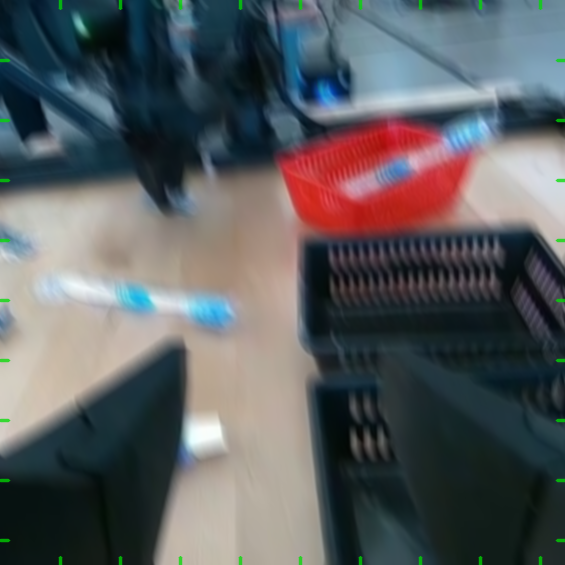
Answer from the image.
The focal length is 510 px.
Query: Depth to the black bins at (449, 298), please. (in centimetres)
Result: Approximately 36 centimetres.
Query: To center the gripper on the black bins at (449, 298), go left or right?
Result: Right.
